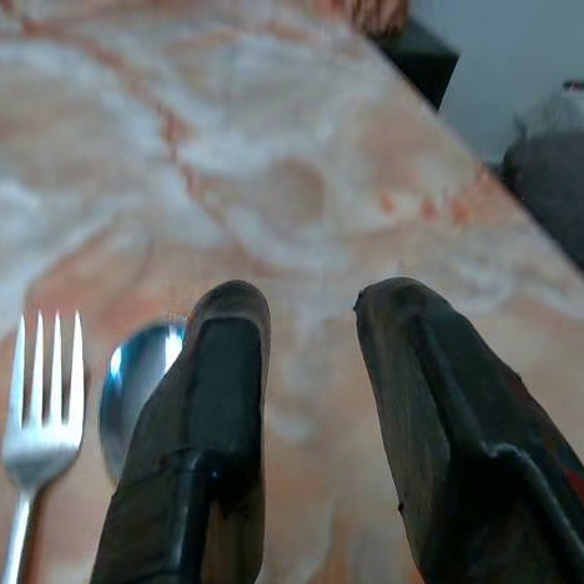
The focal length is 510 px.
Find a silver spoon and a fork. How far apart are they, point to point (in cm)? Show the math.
Silver spoon: at (140, 362), depth ≈ 15.2 cm
Fork: at (40, 446), depth ≈ 15.5 cm
Difference across the image ≈ 4.1 cm
Depth difference = 15.5 − 15.2 = 0.3 cm
Distance = √(difference across the image² + depth difference²) = √(4.1² + 0.3²) = 4.1 cm
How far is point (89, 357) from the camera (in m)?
0.181
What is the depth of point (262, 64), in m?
0.405
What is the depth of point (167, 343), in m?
0.155
